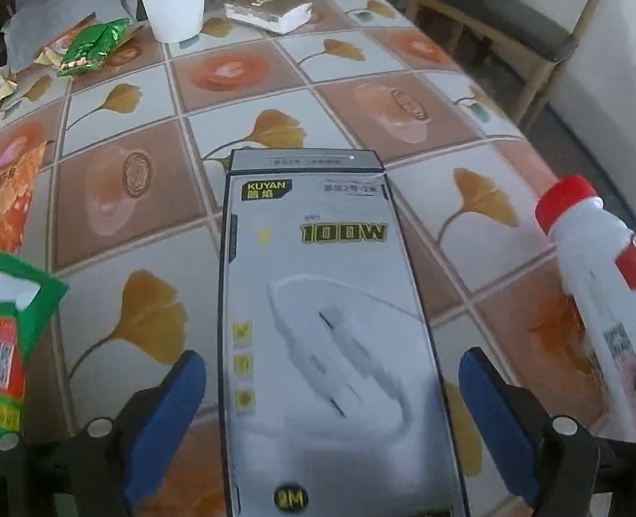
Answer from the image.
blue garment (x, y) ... not in this picture
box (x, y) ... (332, 356)
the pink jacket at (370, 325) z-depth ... not visible
